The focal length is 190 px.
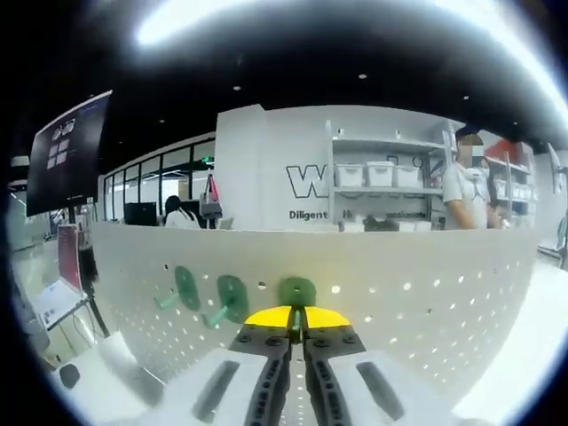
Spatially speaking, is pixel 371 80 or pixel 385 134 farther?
pixel 385 134

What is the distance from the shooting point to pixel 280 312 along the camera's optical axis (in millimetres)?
89

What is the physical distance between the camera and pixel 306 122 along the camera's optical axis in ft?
8.231

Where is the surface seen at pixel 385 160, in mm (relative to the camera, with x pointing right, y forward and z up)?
(1249, 2289, 796)

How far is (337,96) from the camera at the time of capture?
87.61 inches

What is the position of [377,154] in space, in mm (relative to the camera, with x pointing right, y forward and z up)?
(1128, 2288, 861)

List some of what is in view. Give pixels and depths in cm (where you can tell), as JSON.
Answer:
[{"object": "white wall", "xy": [266, 169], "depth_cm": 265.8}, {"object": "shelf", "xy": [377, 191], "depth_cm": 182.6}, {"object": "dark ceiling", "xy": [293, 71], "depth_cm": 174.2}, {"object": "long bright light strip", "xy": [181, 17]}, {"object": "dark monitor", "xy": [67, 142]}]

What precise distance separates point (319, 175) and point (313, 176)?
0.075 metres

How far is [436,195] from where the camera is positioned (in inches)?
80.44

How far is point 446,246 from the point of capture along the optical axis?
0.323ft

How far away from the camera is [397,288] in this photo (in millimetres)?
107

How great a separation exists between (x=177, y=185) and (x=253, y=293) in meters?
4.556

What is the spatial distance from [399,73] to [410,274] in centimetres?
255.3

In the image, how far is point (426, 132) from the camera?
216.6cm

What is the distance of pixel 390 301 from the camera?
0.357ft

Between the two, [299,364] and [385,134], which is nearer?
[299,364]

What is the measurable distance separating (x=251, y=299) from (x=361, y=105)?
306.1 centimetres

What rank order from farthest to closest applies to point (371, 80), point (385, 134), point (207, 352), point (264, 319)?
1. point (385, 134)
2. point (371, 80)
3. point (207, 352)
4. point (264, 319)
